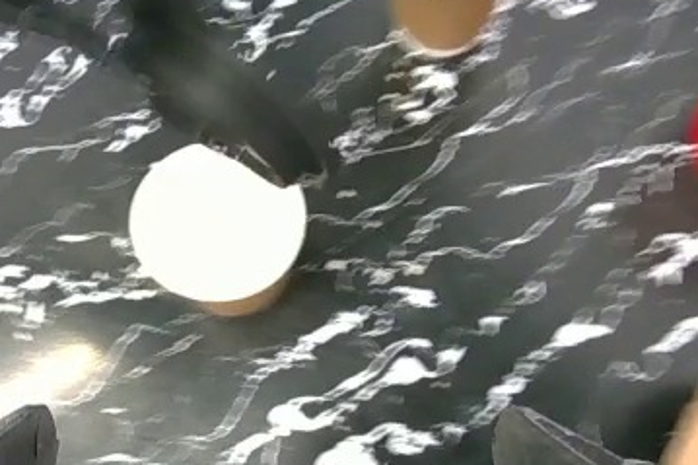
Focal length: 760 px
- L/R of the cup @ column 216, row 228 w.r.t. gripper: Left.
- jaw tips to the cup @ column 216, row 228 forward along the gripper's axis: 21 cm.
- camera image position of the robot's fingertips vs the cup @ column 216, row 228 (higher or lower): Lower.
